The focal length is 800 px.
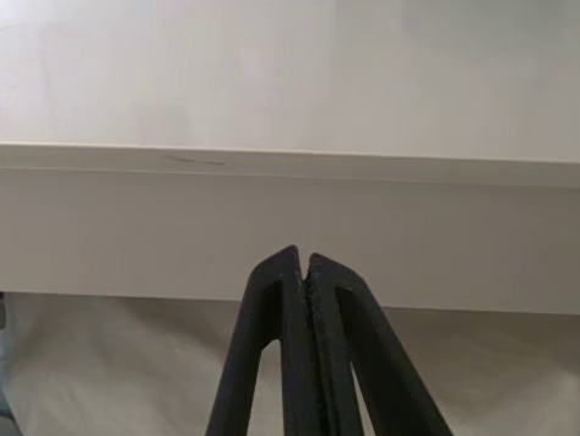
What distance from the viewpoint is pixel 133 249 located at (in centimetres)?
43.7

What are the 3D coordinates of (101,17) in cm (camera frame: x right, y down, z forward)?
(-12.3, -12.8, 52.5)

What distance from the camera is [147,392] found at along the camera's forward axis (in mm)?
693

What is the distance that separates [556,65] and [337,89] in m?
0.130

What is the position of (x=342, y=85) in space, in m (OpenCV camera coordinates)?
(0.028, -0.072, 0.454)

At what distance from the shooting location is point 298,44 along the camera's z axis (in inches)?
19.61

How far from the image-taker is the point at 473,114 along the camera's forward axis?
43.0 cm

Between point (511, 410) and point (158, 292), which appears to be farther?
point (511, 410)

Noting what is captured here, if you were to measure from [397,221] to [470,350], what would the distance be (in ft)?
1.005

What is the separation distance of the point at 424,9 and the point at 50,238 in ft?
0.933

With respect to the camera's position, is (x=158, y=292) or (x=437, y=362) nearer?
(x=158, y=292)

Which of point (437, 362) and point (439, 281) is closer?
point (439, 281)

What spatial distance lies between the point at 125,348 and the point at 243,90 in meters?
0.341

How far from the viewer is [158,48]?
0.488 m

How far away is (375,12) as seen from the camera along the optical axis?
539 mm

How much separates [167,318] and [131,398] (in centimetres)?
7.9

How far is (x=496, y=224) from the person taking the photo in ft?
1.371

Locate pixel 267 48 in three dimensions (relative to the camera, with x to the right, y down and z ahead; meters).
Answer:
(-0.014, -0.100, 0.491)

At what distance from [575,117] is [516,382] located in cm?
30.0

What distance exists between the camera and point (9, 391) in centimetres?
70.6

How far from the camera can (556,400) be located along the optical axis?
65.4 centimetres
